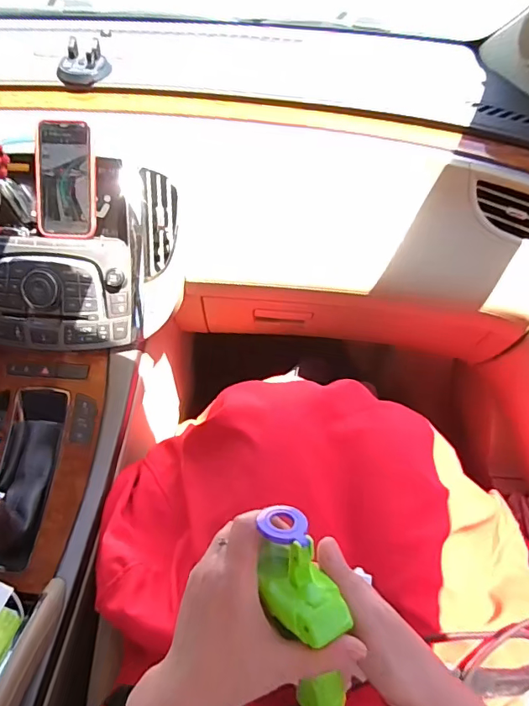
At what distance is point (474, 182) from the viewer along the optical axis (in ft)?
2.168

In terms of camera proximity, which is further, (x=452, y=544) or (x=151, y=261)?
(x=151, y=261)

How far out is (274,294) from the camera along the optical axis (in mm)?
748

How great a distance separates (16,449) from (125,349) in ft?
0.675

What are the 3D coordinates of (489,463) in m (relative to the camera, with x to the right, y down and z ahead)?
(0.395, 0.197, 0.887)

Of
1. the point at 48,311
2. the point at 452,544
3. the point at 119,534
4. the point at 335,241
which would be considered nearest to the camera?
the point at 452,544

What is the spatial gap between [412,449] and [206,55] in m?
0.728

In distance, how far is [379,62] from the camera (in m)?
0.843

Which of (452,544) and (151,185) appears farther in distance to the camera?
(151,185)

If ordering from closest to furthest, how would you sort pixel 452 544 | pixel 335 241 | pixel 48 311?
pixel 452 544
pixel 48 311
pixel 335 241

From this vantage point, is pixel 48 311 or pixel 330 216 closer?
pixel 48 311

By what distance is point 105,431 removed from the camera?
64.4 centimetres

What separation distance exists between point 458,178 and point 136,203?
438 mm

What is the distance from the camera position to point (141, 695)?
0.318m

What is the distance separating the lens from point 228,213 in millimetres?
685

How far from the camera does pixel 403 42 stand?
3.019 ft

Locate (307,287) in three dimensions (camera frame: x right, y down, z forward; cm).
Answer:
(5.9, -9.5, 69.5)

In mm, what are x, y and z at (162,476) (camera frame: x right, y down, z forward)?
(-141, 167, 633)

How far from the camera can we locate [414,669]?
0.315m

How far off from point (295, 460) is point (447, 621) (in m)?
0.199

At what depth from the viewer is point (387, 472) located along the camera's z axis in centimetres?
52.3

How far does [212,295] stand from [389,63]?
0.517 metres

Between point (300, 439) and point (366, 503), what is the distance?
0.094 metres
